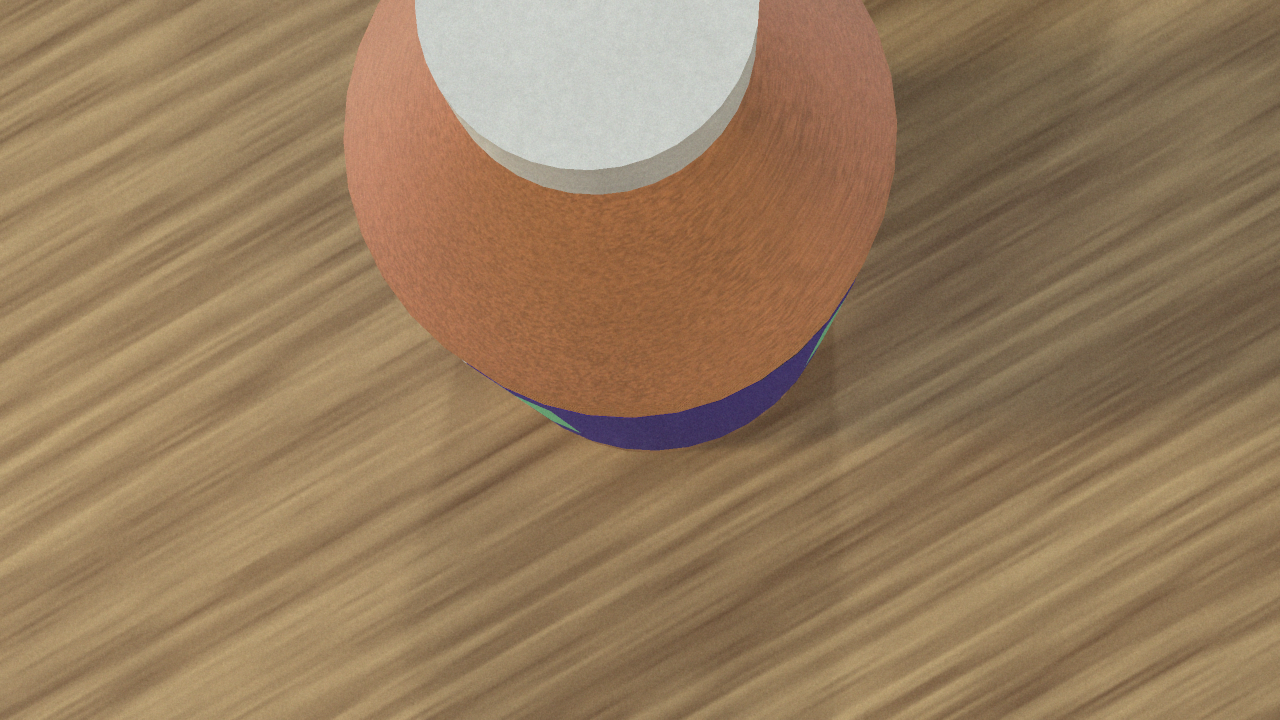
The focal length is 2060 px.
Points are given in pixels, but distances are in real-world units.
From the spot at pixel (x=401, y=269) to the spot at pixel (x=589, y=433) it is 9.2 cm.
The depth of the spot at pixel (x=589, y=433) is 32.0 cm.
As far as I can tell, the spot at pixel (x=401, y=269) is 23.2 cm from the camera.
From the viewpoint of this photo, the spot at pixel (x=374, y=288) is 37.5 cm away.
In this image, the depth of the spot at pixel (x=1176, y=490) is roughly 36.7 cm.
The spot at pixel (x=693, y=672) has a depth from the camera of 36.8 cm.
